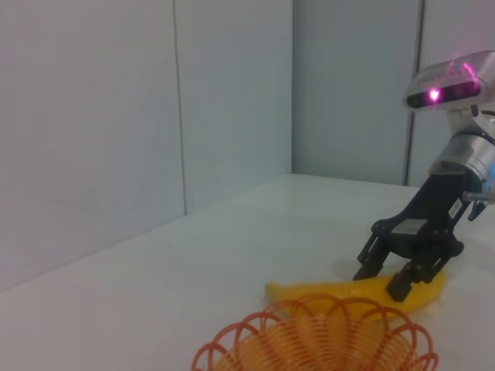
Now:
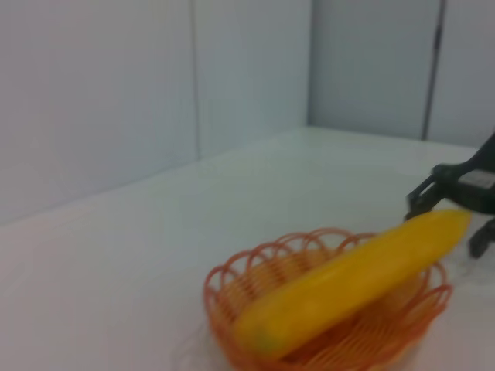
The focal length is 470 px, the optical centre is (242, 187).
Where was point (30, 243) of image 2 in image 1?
[14, 317]
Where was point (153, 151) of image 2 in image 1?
[138, 211]
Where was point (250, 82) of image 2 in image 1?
[232, 136]
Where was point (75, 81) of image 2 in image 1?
[58, 149]
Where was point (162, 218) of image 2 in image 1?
[149, 282]
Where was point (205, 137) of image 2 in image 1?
[190, 193]
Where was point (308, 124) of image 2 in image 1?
[292, 171]
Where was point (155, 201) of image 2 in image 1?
[142, 263]
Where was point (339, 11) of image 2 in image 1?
[316, 64]
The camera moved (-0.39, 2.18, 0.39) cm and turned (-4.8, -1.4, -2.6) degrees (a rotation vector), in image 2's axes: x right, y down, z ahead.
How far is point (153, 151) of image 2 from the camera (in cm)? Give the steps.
Same point in image 1: (138, 211)
Lens distortion: small
With the camera's turn undone = (138, 211) rotated by (4.8, 1.4, 2.6) degrees = (150, 167)
Parallax in y = 167 - 151 = 16 px
Pixels from centre = 167 - 187 = -20 px
Depth = (focal length * move down - pixels from centre * move ahead) / parallax = (470 * 2.18 - (-20) * 0.39) / 16 = (1024.6 - (-7.8)) / 16 = 1032.4 / 16 = 64.5 cm
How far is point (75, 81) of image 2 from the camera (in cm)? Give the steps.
Same point in image 1: (58, 149)
Lens distortion: small
With the camera's turn undone = (58, 149) rotated by (4.8, 1.4, 2.6) degrees = (72, 101)
Parallax in y = 101 - 81 = 20 px
Pixels from centre = 101 - 187 = -86 px
Depth = (focal length * move down - pixels from centre * move ahead) / parallax = (470 * 2.18 - (-86) * 0.39) / 20 = (1024.6 - (-33.54)) / 20 = 1058.14 / 20 = 52.9 cm
